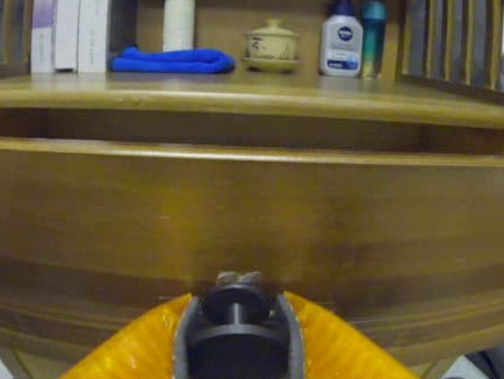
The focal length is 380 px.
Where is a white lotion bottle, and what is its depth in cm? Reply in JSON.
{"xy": [179, 15], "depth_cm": 49.6}
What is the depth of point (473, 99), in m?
0.350
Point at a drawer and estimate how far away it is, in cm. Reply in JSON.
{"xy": [34, 219], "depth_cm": 13.2}
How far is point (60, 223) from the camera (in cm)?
13.3
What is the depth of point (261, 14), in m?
0.541
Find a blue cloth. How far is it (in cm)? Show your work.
Pixel: (189, 59)
Edges: (114, 59), (234, 62)
Apparent size = √((234 − 114)² + (62 − 59)²) = 120 px
Physical size ≈ 14.3 cm
Depth = focal length × physical size / apparent size = 380 × 14.3 / 120 = 45.3 cm
